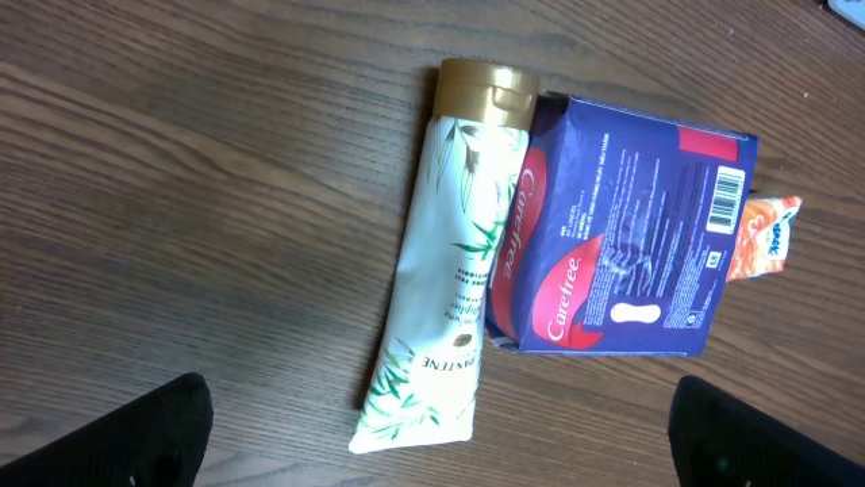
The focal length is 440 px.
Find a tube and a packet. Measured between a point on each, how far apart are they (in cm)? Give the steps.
Tube: at (419, 405), depth ≈ 23.1 cm
Packet: at (608, 282), depth ≈ 21.0 cm
Offset across the image ≈ 11.3 cm
Depth offset = 23.1 − 21.0 = 2.1 cm
Distance = √(offset across the image² + depth offset²) = √(11.3² + 2.1²) = 11.5 cm
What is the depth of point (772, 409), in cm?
34.1
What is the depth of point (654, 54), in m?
0.254
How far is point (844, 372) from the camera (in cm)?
35.1
